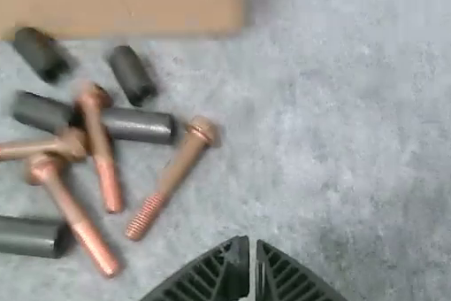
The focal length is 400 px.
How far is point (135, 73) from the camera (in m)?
0.228
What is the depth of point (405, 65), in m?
0.257
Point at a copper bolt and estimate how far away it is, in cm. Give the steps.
Pixel: (202, 135)
Edge pixels: (125, 233), (211, 121)
Apparent size = sqrt((211 - 125)**2 + (233 - 121)**2) = 141 px
Actual size ~ 7.5 cm
Depth = focal length * actual size / apparent size = 400 * 7.5 / 141 = 21.3 cm
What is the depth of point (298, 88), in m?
0.246
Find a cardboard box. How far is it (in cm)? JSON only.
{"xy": [70, 3], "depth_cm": 22.9}
